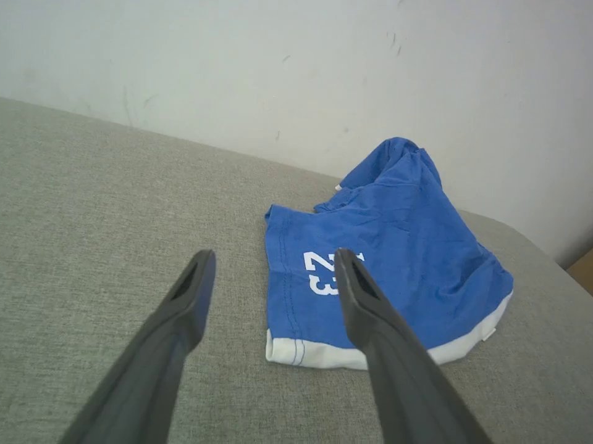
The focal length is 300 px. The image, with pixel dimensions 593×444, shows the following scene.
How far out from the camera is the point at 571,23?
0.514m

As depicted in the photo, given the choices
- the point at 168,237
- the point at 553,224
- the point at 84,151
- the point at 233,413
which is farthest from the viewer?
the point at 553,224

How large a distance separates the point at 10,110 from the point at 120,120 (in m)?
0.194

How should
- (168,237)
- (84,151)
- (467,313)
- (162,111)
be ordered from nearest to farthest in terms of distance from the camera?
1. (168,237)
2. (467,313)
3. (84,151)
4. (162,111)

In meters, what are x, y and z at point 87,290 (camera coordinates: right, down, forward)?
(-0.127, 0.042, 0.179)

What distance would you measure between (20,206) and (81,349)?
12.9cm

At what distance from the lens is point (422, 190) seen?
0.329 m

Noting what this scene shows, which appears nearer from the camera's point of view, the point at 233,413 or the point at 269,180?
the point at 233,413

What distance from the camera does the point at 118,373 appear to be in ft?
0.194

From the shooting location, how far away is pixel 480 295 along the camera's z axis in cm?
27.3

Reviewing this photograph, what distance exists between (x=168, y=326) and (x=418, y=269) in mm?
260

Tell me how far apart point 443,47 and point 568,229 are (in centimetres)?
74.1

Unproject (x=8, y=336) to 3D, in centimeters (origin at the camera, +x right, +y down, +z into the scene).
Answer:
(-15.0, 6.0, 14.8)

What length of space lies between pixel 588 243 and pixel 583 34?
2.345ft

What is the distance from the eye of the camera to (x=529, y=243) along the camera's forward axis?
556 millimetres

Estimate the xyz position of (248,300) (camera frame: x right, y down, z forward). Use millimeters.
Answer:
(-34, 56, 214)

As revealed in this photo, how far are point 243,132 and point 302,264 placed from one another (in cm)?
37.8

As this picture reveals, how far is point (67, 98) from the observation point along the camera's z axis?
0.472 metres

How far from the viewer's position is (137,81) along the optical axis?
0.474 m

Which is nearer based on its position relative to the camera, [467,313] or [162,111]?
[467,313]

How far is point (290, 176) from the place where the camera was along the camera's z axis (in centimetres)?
41.4

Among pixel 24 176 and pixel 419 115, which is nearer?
pixel 24 176

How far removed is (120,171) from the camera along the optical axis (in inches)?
11.08
